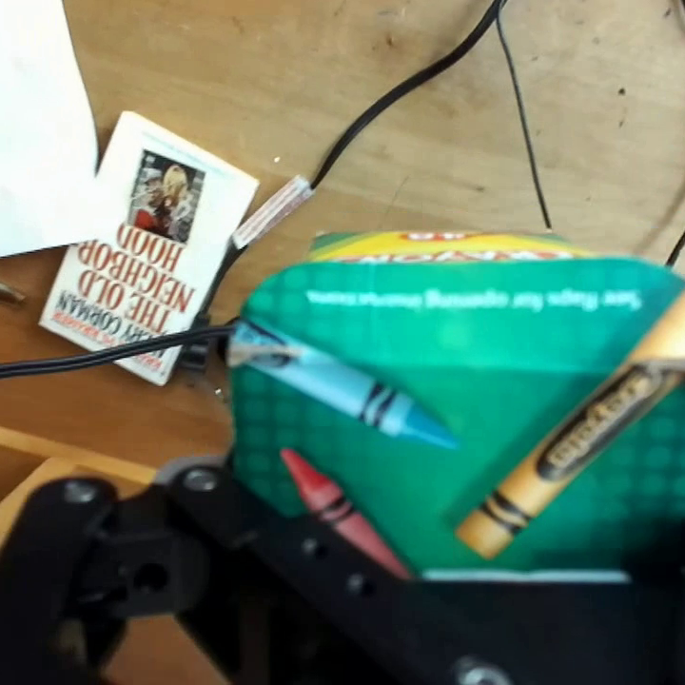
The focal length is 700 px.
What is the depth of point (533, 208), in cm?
48.7
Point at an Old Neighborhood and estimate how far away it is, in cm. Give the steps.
Position in the image: (152, 252)
Edges: (106, 347), (192, 144)
Size in pixels = √((192 − 106)² + (347 − 144)²) = 220 px
Physical size ≈ 16.9 cm
Depth = focal length × physical size ÷ size in pixels = 700 × 16.9 ÷ 220 = 53.8 cm
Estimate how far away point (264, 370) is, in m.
0.108
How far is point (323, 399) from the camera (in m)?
0.107
